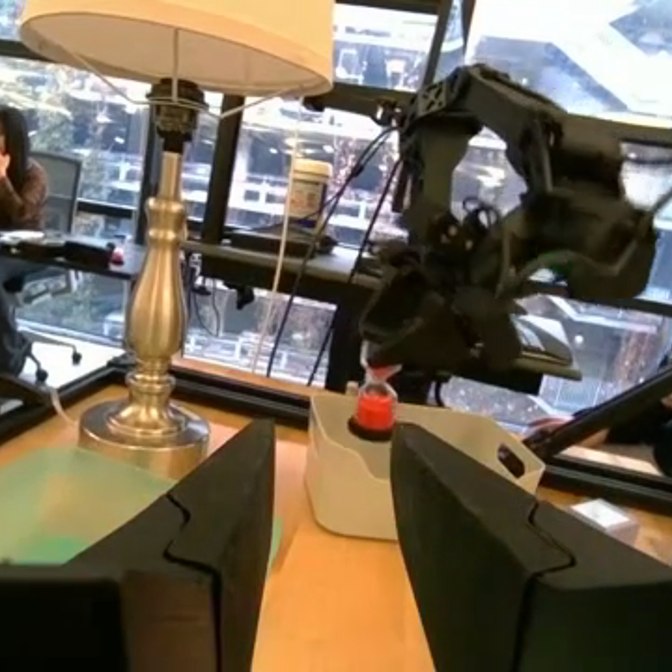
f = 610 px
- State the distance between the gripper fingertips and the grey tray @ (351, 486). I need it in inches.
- Roughly 16.6 in
